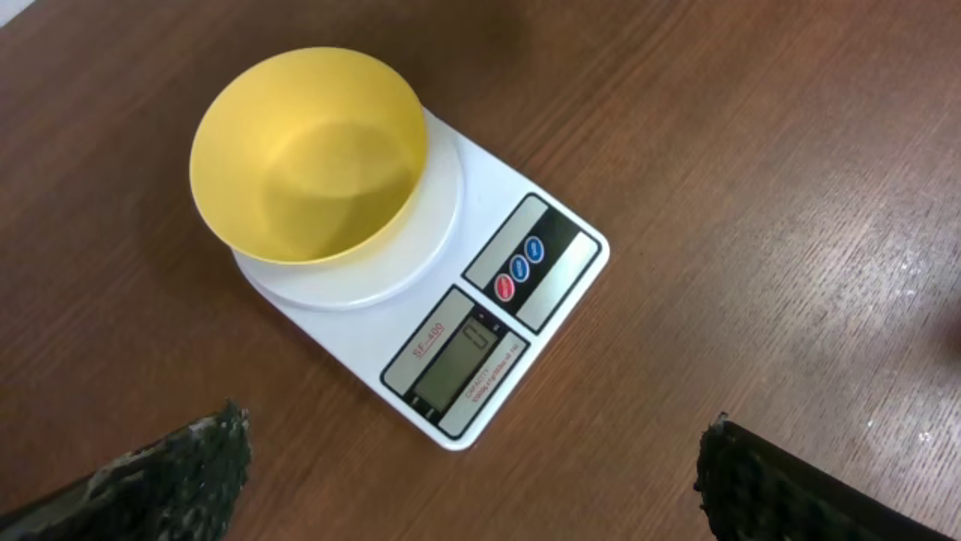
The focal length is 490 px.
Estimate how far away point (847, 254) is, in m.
0.301
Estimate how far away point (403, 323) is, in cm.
27.5
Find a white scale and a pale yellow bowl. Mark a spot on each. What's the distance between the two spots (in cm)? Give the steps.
White scale: pixel (439, 310), depth ≈ 27.7 cm
Pale yellow bowl: pixel (308, 155), depth ≈ 28.7 cm
Gap in the image plane ≈ 11.9 cm
Depth gap = 28.7 - 27.7 = 1.0 cm
Total distance = √(gap in the image plane² + depth gap²) = √(11.9² + 1.0²) = 11.9 cm
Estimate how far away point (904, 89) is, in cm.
33.3
